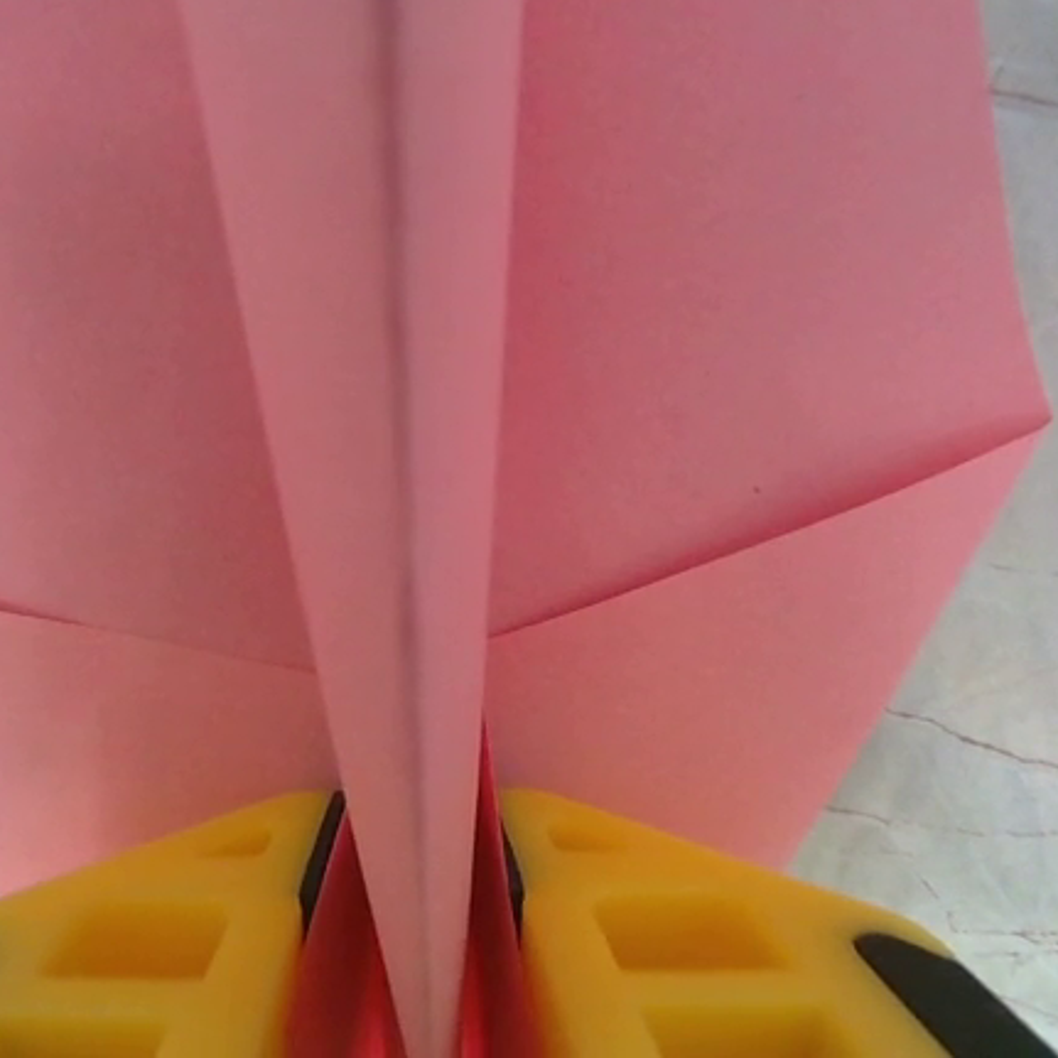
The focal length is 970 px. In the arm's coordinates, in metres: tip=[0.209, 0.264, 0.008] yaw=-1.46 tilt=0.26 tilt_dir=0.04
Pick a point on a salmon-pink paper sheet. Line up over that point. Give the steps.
Salmon-pink paper sheet: pixel (381, 315)
Where the gripper would land: (409, 836)
Offset right in the picture ≈ -0.002 m
Offset up in the picture ≈ 0.051 m
Picture right, in the arm's axes = (cos(yaw), sin(yaw)) = (cos(-1.46), sin(-1.46)) = (0.111, -0.994)
Picture up, in the arm's axes = (-sin(yaw), cos(yaw)) = (0.994, 0.111)
Move = offset right × picture right + offset up × picture up = -0.002 × (0.111, -0.994) + 0.051 × (0.994, 0.111) = (0.050, 0.008) m
Target = tip + move = (0.209, 0.264) + (0.050, 0.008) = (0.259, 0.272) m
Distance to move = √(0.050² + 0.008²) = 0.051 m
Lined up before moving (within 0.02 m)? 0.051 ≥ 0.02, so no
